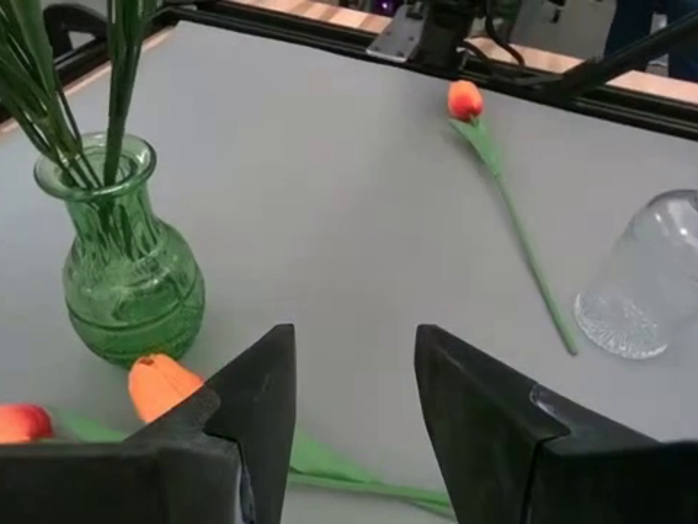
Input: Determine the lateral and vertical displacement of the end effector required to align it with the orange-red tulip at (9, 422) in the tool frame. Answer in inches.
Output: 6.4 inches left, 3.8 inches down
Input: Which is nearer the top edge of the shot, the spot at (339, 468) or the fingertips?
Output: the fingertips
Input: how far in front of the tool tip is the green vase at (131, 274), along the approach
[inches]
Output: about 4.6 inches
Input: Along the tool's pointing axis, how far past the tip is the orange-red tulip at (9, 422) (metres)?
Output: about 0.095 metres
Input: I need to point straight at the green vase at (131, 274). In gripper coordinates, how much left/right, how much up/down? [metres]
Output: 0.098 metres left, 0.026 metres down
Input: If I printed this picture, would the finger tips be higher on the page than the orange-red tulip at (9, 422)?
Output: yes
